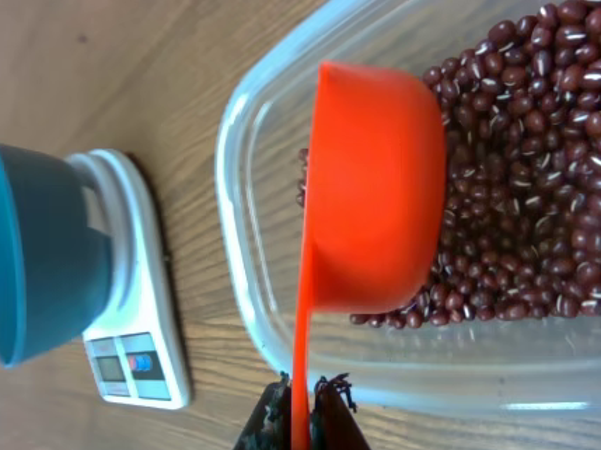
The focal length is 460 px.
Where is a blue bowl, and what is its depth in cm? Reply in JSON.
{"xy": [39, 257], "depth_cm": 28.4}
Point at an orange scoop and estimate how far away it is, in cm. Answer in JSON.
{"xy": [376, 175], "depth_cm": 8.3}
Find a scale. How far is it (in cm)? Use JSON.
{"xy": [132, 341], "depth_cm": 36.8}
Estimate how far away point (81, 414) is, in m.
0.527
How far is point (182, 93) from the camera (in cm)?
32.7
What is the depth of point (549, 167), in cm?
14.0
